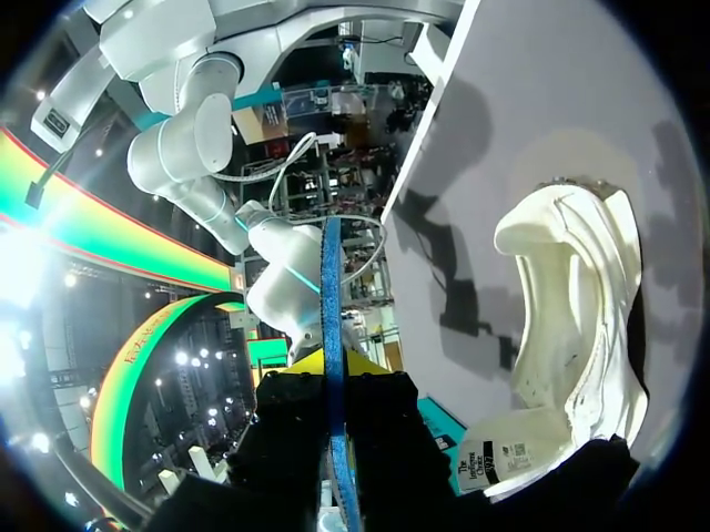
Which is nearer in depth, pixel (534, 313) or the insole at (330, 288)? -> The insole at (330, 288), by the look of it.
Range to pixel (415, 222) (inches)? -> It's about 22.3 in away.
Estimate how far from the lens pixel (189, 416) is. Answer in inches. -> Roughly 149.2 in.
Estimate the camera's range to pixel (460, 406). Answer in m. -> 0.388 m, roughly.
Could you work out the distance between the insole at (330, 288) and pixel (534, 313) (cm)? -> Around 14.7 cm, point to point.
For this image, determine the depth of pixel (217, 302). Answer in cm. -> 517.7 cm or so.
